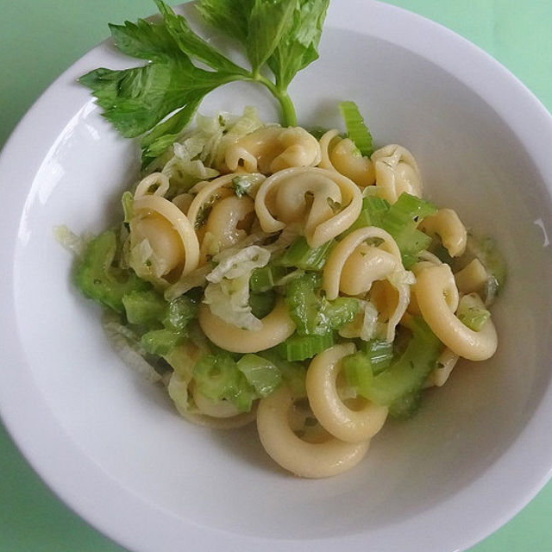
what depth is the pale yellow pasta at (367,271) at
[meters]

0.304 meters

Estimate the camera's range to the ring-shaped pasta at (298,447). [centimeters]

31.2 centimeters

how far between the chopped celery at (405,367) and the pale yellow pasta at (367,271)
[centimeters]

3.3 centimeters

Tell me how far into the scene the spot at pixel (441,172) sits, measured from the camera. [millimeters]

341 millimeters

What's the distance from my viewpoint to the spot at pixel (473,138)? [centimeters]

32.5 centimeters

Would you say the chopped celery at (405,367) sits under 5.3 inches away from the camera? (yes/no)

No

